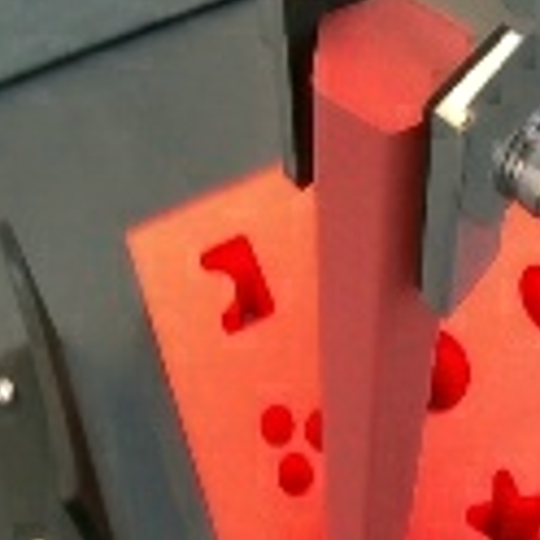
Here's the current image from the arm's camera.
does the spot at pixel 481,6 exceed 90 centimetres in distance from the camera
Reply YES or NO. NO
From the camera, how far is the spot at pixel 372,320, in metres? 0.141 metres
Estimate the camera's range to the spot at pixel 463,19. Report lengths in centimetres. 50.6 centimetres
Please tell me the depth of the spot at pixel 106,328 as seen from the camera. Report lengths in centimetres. 39.5 centimetres
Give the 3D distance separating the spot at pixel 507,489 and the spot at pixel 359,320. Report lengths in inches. 7.1 inches
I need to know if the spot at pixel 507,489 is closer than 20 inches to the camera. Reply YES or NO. YES
